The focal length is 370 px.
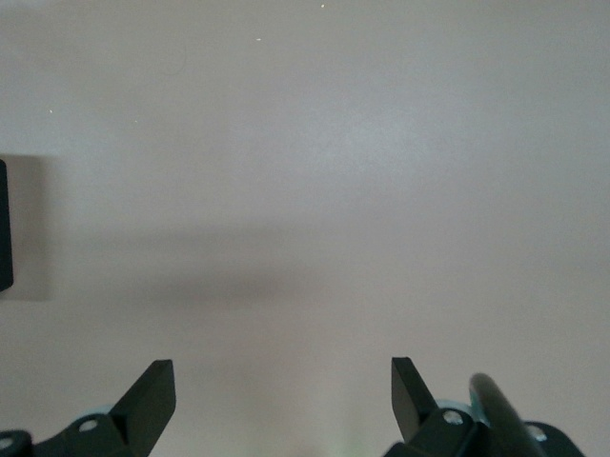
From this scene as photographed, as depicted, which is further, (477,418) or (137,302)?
(137,302)

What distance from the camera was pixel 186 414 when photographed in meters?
0.68

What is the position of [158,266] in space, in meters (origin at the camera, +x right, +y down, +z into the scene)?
(-0.258, 0.063, 0.639)

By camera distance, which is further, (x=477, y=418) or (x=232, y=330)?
(x=232, y=330)

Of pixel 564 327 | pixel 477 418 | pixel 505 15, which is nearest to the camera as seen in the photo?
pixel 477 418

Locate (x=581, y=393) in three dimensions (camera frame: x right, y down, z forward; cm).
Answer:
(50.4, 30.1, 67.1)

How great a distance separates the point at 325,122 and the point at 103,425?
55.7 cm

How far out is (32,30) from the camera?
0.58 m

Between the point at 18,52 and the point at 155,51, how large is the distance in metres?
0.22

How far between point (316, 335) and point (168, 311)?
0.876 ft

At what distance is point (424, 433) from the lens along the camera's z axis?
9.7 centimetres

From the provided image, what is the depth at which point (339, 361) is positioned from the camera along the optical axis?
66.4 centimetres

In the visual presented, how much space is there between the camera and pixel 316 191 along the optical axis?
24.40 inches

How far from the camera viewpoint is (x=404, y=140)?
0.61 metres

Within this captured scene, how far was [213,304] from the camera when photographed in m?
0.65

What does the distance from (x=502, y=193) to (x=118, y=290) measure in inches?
26.94

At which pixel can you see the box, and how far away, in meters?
(5,223), 0.614 meters

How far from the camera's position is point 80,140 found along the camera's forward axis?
0.61m
